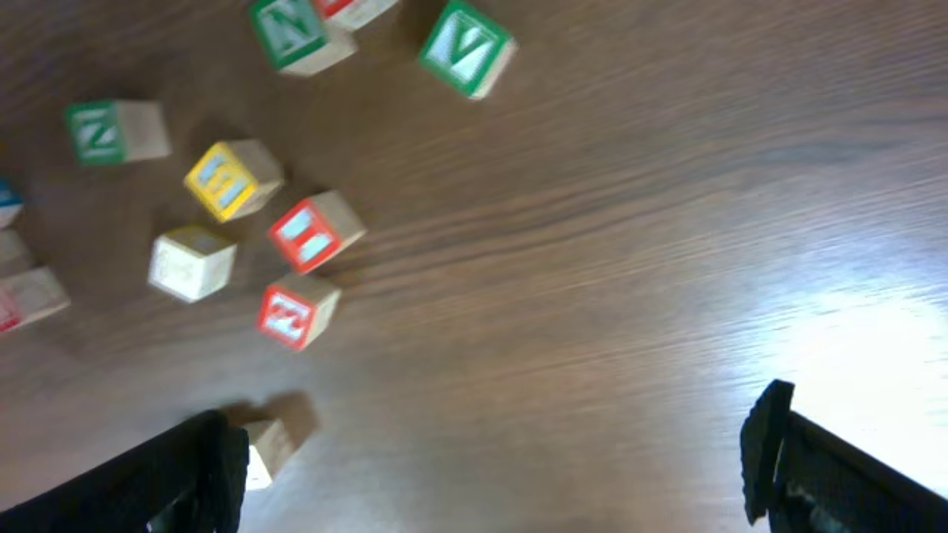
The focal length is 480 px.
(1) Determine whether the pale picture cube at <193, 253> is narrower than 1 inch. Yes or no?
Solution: no
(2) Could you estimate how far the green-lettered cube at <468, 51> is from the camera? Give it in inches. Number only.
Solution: 8.2
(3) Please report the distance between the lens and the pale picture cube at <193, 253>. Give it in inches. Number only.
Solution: 10.5
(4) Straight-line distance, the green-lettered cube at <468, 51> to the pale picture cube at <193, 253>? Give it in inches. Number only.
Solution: 7.3
